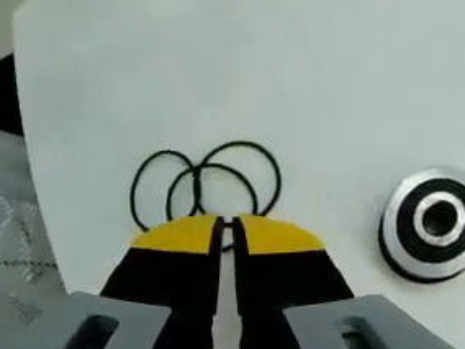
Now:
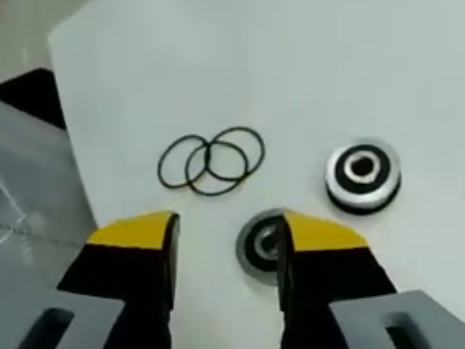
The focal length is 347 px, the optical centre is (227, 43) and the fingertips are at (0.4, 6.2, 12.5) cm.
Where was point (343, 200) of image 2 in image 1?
[405, 266]
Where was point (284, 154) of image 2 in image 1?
[305, 185]
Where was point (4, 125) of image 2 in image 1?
out of view
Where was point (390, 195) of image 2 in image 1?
out of view
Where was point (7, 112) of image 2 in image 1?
out of view
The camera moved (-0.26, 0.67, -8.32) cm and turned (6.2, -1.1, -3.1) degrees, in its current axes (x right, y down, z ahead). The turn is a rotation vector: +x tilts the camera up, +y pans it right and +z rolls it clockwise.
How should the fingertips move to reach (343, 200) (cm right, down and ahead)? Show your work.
Same point in image 1: (405, 266)
Lens distortion: too large to triangulate
Depth ~ 16.2 cm
Right of the camera ~ 6.1 cm
Down from the camera ~ 8.3 cm
Offset = (right, down, depth) - fingertips = (6.1, 8.3, 16.2) - (0.4, 6.2, 12.5) = (5.7, 2.1, 3.7) cm
Would the fingertips close on that exact spot? no
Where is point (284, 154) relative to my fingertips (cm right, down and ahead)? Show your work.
Same point in image 1: (305, 185)
Lens distortion: significant, but it mostly cancels in the depth
Corrected for the turn = (305, 185) rotated by (-6.2, 1.1, 3.1) degrees = (307, 236)
Parallax in y = 236 - 154 = 82 px
Pixels from centre = 236 - 43 = 193 px
Depth = (focal length * move down - pixels from centre * move ahead) / parallax = (347 * 0.67 - 193 * (-8.32)) / 82 = (232.49 - (-1605.76)) / 82 = 1838.25 / 82 = 22.4 cm
Right of the camera ~ 3.9 cm
Down from the camera ~ 7.5 cm
Offset = (right, down, depth) - fingertips = (3.9, 7.5, 22.4) - (0.4, 6.2, 12.5) = (3.5, 1.3, 9.9) cm
Would the fingertips close on that exact spot? no
